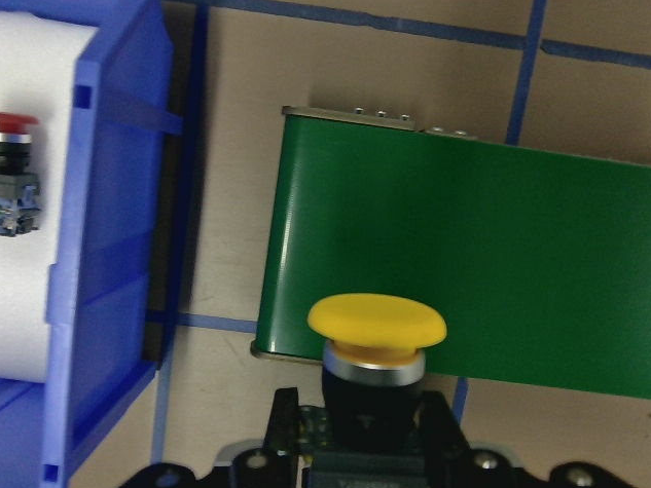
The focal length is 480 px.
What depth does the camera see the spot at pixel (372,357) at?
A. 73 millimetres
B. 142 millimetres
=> B.
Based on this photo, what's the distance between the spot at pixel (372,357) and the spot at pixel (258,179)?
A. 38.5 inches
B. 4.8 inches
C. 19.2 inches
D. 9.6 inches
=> D.
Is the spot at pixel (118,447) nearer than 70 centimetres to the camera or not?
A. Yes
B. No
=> A.
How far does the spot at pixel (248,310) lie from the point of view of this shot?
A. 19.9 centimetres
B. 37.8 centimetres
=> B.
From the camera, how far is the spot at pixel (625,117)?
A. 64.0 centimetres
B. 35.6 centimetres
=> B.
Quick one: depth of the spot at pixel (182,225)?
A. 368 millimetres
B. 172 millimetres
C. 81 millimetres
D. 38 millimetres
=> A.
